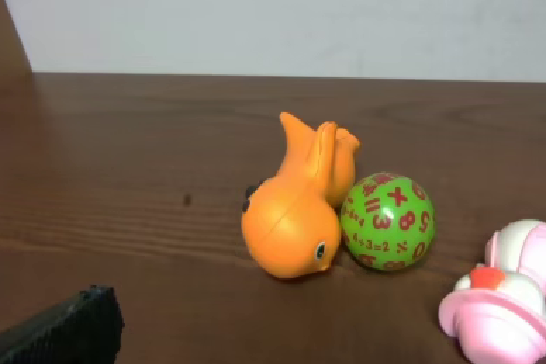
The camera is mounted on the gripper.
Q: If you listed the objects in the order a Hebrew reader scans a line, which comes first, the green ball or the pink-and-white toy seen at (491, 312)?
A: the pink-and-white toy
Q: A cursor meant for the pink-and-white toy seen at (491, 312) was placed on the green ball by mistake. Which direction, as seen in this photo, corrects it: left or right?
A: right
